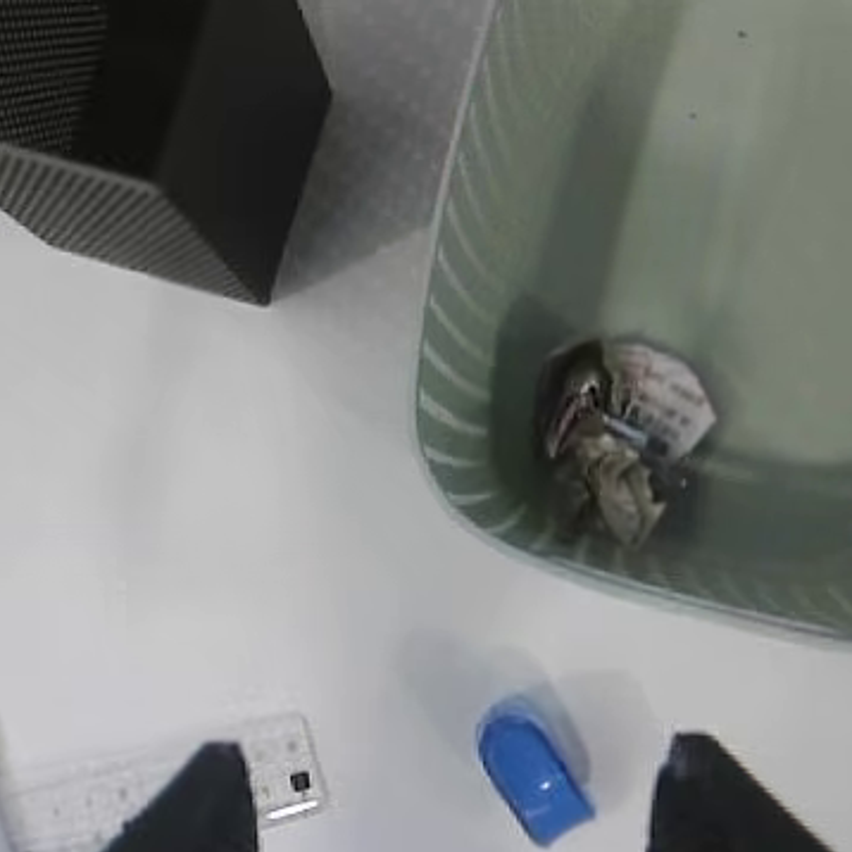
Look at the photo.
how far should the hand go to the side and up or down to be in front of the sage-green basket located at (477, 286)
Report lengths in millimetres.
right by 12 mm, up by 3 mm
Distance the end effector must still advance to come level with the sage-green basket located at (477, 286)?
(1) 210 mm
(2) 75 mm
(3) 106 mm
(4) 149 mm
1
